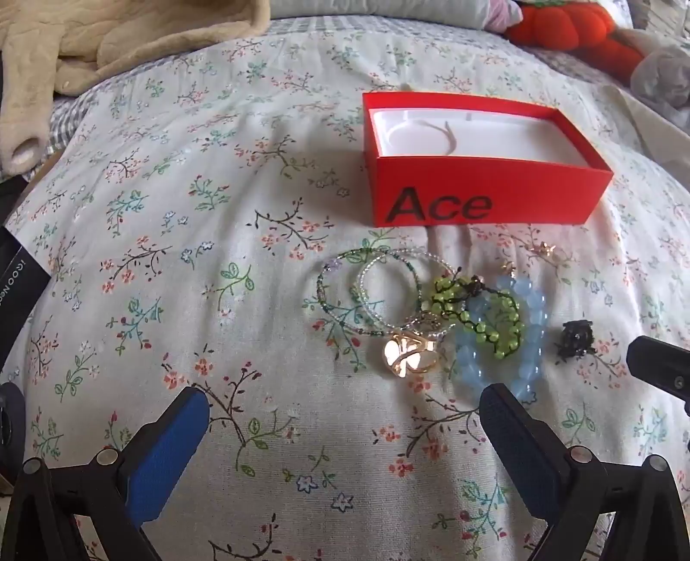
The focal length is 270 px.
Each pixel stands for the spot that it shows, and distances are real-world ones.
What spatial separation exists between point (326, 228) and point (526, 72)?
45.0 cm

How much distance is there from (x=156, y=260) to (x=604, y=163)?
1.076 feet

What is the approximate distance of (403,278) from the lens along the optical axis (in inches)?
7.36

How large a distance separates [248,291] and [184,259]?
2.12 inches

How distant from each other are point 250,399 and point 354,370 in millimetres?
55

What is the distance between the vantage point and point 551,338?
154 mm

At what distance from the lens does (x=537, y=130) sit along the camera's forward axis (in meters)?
0.207

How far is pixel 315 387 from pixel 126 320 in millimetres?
127

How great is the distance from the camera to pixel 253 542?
0.106 metres

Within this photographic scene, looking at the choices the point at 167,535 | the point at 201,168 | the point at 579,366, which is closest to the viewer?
the point at 167,535

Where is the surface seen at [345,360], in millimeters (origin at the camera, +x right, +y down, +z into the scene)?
(0, 36, 160)

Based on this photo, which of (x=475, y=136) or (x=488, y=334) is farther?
(x=475, y=136)

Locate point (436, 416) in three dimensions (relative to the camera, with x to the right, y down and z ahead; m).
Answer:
(0.044, 0.061, 0.141)

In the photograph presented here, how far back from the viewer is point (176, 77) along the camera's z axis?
367mm

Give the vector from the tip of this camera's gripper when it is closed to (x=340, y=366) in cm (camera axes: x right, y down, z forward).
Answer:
(-0.3, 0.3, 2.8)

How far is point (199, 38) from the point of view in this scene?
0.350 meters

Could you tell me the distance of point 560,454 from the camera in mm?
62

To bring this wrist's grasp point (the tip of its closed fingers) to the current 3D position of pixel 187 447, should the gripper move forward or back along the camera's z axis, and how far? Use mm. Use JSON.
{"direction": "back", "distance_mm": 43}

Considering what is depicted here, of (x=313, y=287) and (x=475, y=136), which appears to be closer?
(x=313, y=287)

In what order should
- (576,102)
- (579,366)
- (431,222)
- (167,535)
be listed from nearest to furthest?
(167,535) → (579,366) → (431,222) → (576,102)

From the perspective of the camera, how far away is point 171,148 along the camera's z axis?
26.4cm

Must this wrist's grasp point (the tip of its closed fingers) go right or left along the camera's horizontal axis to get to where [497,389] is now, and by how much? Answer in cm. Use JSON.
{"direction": "right", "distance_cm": 5.2}

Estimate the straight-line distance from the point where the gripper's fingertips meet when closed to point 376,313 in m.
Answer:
0.053

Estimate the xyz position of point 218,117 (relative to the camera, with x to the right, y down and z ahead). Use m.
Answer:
(-0.145, -0.197, 0.303)

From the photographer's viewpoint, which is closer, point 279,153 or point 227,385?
point 227,385

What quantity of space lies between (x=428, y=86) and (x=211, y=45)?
1.113ft

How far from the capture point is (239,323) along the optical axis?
0.560 feet
